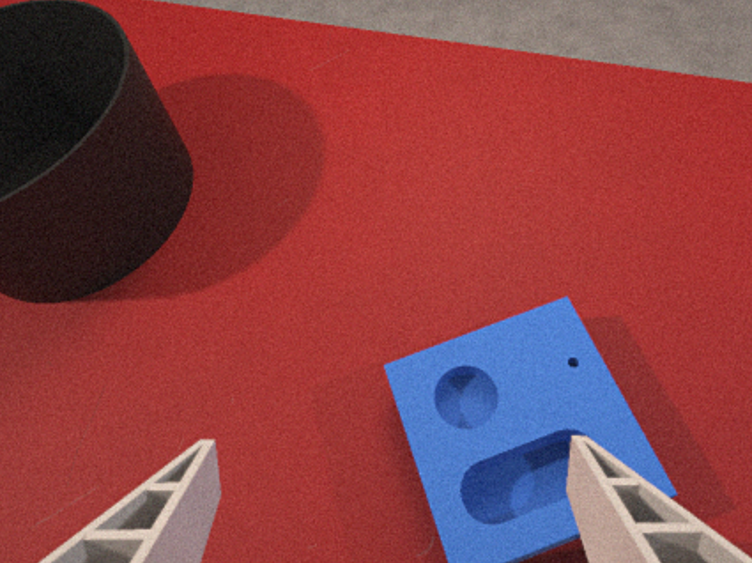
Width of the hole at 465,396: 3.1 cm
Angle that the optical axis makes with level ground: 61°
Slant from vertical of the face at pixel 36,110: 5°
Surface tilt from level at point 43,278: 85°
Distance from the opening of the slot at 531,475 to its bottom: 2.4 cm
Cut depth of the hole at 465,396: 1.3 cm
